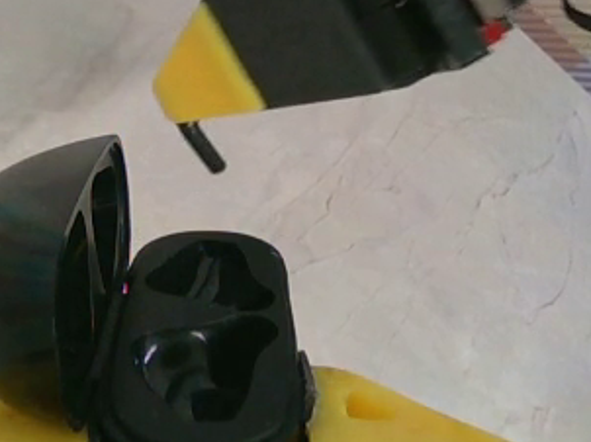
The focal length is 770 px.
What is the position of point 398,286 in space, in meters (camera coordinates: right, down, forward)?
(0.051, 0.032, 0.409)

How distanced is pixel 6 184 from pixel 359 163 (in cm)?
37.3

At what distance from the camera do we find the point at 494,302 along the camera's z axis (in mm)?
443

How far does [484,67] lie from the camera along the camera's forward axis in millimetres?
570

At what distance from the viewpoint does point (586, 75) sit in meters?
0.70

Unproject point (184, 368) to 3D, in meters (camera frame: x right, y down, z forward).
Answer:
(-0.012, 0.016, 0.083)

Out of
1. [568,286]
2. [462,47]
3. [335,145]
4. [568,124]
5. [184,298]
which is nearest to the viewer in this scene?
[184,298]

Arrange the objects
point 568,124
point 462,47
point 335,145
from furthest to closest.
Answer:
point 568,124, point 335,145, point 462,47

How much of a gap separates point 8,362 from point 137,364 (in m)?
0.01

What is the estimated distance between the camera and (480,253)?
0.46m

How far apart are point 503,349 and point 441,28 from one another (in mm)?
265

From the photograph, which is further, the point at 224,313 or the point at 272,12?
the point at 272,12

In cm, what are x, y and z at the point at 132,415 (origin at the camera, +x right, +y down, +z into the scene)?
(-1.5, 1.8, 7.1)

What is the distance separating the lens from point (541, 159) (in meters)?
0.55

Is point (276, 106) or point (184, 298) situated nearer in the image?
point (184, 298)

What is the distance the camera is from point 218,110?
0.720 ft

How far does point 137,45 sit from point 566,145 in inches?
12.90

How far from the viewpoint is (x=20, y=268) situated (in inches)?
2.62

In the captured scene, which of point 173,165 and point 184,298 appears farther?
point 173,165

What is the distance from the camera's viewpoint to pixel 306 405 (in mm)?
77

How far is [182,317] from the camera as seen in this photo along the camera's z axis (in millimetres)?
85

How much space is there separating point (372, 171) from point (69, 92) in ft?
0.59
